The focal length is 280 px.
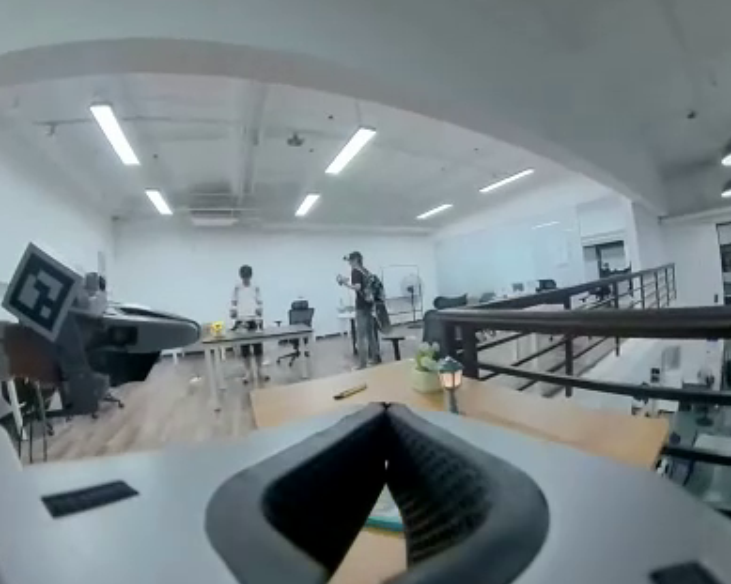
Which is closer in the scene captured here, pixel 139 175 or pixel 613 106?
pixel 613 106

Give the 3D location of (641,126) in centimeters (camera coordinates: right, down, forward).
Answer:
(414.5, -243.9, 271.2)

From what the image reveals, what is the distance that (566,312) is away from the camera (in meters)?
0.818

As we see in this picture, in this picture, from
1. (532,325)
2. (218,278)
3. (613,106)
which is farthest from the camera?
(218,278)

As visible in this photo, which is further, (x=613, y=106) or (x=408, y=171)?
(x=408, y=171)

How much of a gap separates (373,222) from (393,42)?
434.4cm

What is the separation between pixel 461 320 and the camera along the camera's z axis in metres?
1.222

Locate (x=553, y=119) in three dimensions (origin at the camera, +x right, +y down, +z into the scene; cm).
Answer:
(150.8, -138.8, 176.0)

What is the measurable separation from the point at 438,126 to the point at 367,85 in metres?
2.568

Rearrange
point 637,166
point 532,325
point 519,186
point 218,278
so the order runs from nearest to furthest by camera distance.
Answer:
point 532,325, point 637,166, point 519,186, point 218,278

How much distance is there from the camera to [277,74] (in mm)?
1061

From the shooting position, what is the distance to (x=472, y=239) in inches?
201.52

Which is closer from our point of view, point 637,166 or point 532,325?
point 532,325

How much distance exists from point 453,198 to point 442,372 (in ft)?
17.186

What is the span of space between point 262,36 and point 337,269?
489.4 centimetres

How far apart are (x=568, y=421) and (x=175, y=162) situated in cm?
504.1

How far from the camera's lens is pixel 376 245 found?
5454mm

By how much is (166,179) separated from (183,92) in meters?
2.295

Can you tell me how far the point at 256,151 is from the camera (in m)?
3.574

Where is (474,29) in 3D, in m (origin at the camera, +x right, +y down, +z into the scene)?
(0.730, -1.837, 1.419)

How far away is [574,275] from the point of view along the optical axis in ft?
12.930

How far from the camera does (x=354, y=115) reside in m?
3.073

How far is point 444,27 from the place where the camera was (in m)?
1.313
